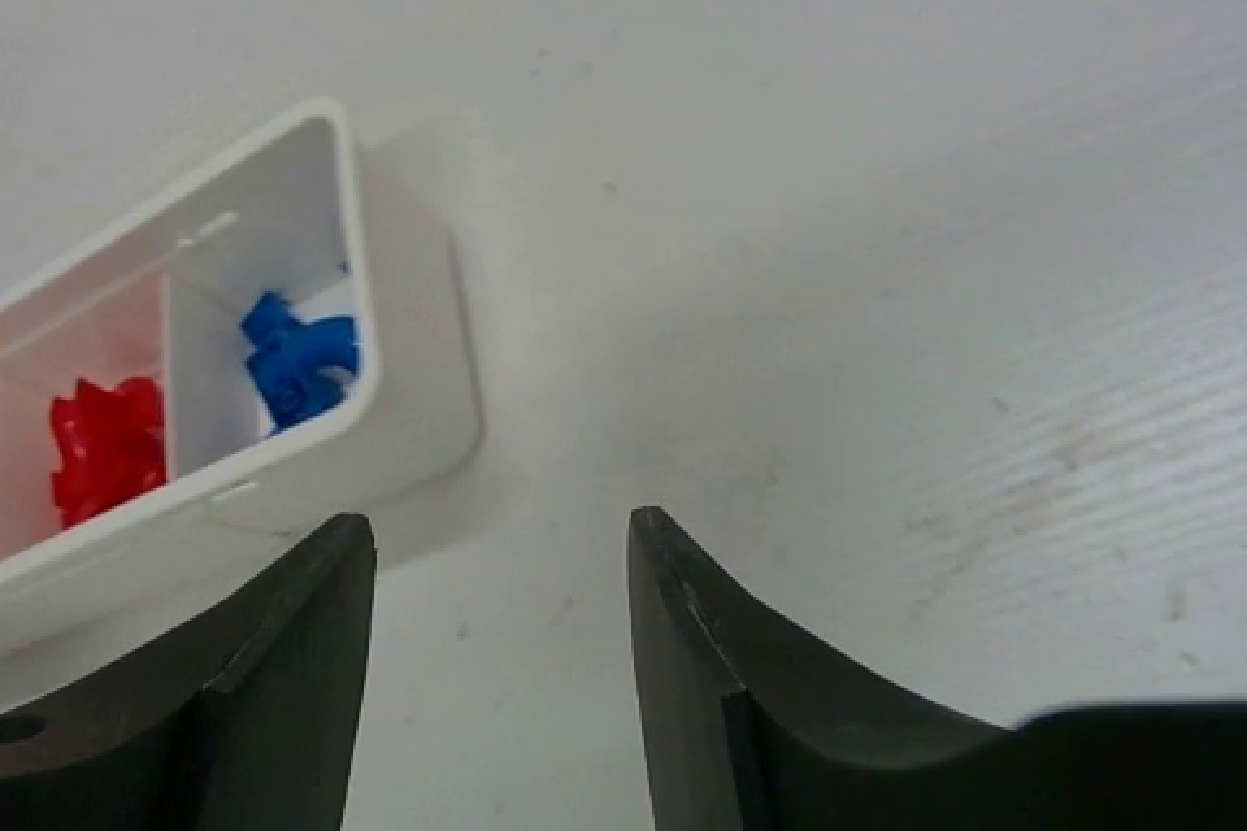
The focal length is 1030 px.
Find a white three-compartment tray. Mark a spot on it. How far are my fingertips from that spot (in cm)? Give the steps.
Where the fingertips would meet: at (499, 532), depth ≈ 14.9 cm
White three-compartment tray: at (279, 216), depth ≈ 30.4 cm
Forward = object depth - fingertip depth = 30.4 - 14.9 = 15.5 cm
Right of the fingertips ≈ -7.1 cm
Down from the fingertips ≈ -7.3 cm
Distance = sqrt(forward^2 + right^2 + down^2) = sqrt(15.5^2 + (-7.1)^2 + (-7.3)^2) = 18.5 cm
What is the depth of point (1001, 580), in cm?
21.1
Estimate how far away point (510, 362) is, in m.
0.293
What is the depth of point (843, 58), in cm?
26.5
